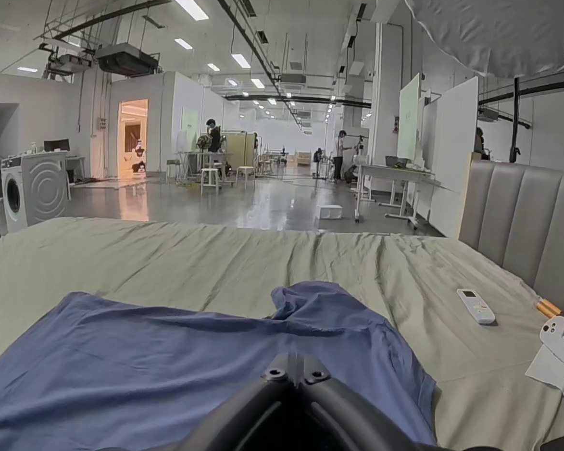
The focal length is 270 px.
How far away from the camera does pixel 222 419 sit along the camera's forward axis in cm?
6.2

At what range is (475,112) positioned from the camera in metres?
2.04

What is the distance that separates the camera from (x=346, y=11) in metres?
5.19

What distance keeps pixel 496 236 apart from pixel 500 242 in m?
0.03

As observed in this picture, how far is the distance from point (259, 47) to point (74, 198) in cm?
615.5

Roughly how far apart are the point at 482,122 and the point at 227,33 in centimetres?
835.4

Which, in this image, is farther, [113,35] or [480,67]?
[113,35]

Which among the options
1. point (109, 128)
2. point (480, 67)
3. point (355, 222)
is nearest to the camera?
point (480, 67)

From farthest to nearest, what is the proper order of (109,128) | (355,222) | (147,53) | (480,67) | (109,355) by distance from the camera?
(109,128) → (147,53) → (355,222) → (480,67) → (109,355)

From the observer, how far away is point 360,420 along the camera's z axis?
0.06 metres

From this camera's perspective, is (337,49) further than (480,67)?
Yes

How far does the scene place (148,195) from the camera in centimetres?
463.3

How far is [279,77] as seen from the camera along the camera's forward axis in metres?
7.31

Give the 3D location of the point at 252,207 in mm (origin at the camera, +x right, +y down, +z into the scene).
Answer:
(-439, -267, 4000)

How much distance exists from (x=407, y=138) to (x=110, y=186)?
20.130 ft

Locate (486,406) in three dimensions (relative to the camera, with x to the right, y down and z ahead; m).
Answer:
(0.277, 0.244, 0.245)

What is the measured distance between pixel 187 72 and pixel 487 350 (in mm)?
8781

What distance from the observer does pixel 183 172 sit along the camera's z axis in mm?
6401

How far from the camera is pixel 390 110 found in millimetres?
5296

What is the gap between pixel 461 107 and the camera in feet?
7.65

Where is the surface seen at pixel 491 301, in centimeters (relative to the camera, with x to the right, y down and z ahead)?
(50.5, 17.8, 51.2)

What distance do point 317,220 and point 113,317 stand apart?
3018mm

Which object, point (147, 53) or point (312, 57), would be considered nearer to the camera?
point (147, 53)
